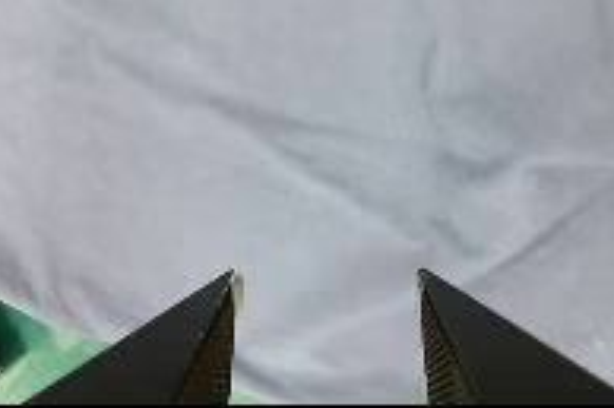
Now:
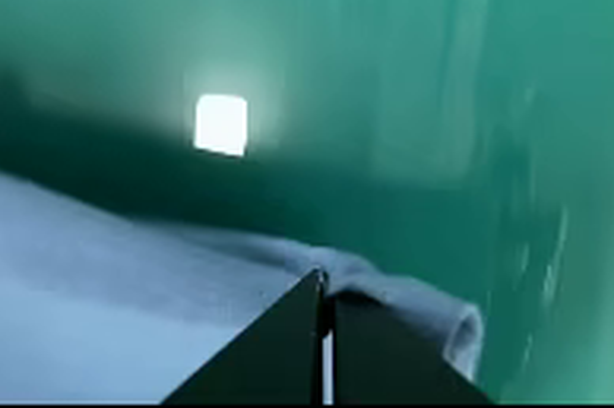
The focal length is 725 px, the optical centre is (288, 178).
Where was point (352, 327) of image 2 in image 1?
on the gripper
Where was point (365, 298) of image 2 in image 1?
on the gripper
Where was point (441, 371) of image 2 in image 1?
on the gripper
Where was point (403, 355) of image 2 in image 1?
on the gripper
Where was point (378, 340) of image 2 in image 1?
on the gripper
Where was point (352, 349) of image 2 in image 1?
on the gripper
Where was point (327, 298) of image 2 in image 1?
on the gripper
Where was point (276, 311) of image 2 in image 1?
on the gripper
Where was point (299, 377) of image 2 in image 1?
on the gripper
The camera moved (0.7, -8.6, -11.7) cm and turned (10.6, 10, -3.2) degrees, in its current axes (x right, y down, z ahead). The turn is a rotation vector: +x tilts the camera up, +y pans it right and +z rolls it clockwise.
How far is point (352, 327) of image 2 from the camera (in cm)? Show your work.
Same point in image 1: it moves with the camera, so can't triangulate
Depth: about 13.3 cm
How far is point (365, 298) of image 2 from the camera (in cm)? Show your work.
Same point in image 1: it moves with the camera, so can't triangulate
Depth: about 14.7 cm
